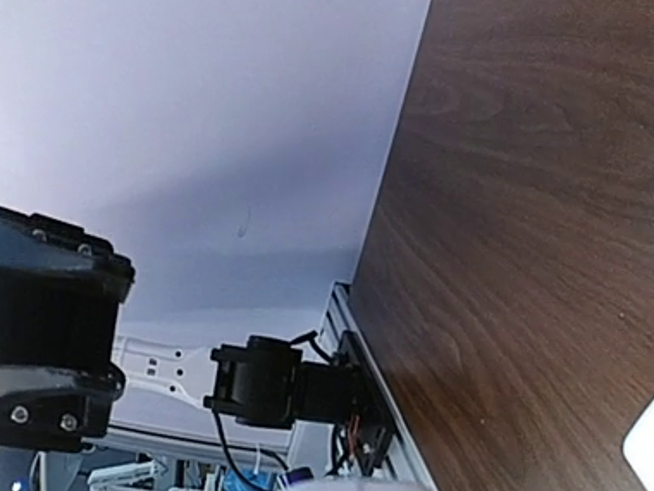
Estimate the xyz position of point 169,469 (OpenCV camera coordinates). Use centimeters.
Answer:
(-38.8, 55.2, 133.5)

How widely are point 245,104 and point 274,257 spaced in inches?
7.77

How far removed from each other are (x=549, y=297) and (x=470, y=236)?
0.12 meters

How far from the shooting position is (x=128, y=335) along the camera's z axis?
2.511 feet

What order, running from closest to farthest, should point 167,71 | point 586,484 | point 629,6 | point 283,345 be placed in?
1. point 586,484
2. point 629,6
3. point 283,345
4. point 167,71

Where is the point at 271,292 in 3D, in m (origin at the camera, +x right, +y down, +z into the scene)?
(-0.073, 0.061, 0.762)

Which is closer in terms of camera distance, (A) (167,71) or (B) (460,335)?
(B) (460,335)

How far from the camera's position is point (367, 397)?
0.56 m

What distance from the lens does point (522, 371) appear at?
13.26 inches

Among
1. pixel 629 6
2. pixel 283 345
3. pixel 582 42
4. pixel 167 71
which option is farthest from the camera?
pixel 167 71

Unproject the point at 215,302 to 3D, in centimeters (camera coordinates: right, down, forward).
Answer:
(-14.6, 7.5, 75.8)

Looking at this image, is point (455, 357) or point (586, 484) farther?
point (455, 357)

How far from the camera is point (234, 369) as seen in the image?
54.4 centimetres

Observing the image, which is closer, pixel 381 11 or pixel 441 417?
pixel 441 417

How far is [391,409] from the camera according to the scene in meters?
0.52

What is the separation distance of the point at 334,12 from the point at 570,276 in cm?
47.2

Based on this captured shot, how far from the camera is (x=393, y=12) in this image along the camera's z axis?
2.168ft

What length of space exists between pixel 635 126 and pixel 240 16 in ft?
1.65

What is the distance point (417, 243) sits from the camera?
0.54 meters

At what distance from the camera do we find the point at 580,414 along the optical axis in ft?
0.90

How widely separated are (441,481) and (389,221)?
0.30 meters

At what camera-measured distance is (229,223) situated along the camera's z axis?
2.372ft

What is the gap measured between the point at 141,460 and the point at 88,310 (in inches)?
49.88
